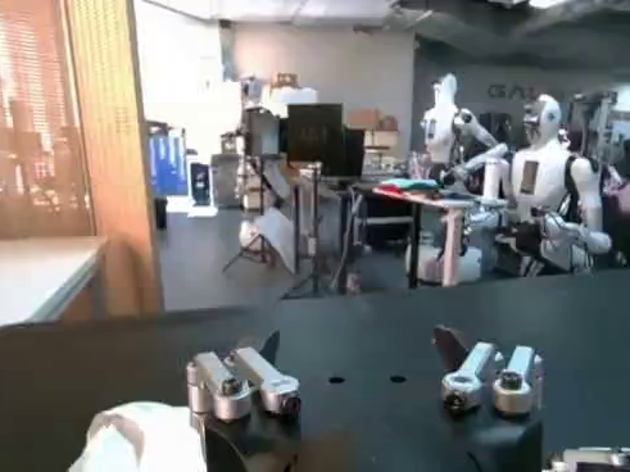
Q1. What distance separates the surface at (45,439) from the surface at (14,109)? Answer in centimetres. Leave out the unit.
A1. 116.1

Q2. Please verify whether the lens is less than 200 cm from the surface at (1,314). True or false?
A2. true

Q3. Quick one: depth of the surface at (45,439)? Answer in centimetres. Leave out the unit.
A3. 38.4

